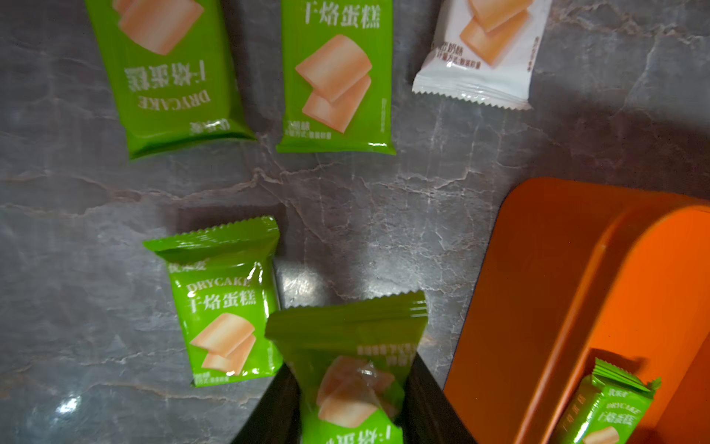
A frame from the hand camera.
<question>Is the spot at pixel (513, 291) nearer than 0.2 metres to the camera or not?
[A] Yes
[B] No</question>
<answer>A</answer>
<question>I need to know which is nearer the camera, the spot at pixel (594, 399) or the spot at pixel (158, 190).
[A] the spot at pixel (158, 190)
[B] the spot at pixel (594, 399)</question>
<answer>A</answer>
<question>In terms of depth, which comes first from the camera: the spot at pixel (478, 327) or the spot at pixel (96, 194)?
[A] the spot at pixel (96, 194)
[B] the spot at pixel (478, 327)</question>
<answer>A</answer>
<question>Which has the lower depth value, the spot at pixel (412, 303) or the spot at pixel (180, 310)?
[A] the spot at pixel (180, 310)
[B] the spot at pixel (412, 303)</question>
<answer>B</answer>
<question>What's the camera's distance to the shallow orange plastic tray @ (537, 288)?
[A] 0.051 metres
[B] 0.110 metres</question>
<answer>B</answer>
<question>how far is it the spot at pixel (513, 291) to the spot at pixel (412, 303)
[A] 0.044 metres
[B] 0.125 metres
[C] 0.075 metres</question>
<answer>C</answer>
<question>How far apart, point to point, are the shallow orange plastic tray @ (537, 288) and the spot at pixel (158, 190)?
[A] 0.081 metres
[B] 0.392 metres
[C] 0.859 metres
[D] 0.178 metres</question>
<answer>D</answer>
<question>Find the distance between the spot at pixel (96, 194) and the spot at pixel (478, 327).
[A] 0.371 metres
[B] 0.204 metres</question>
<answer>B</answer>
